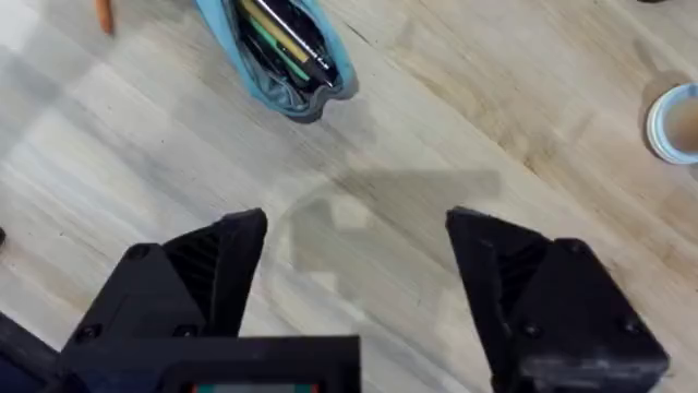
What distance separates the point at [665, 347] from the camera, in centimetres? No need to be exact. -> about 43 cm
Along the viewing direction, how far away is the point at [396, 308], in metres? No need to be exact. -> about 0.42 m
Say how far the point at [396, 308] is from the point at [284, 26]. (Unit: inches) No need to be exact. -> about 12 in
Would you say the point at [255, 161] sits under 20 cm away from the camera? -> no
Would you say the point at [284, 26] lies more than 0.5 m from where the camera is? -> no
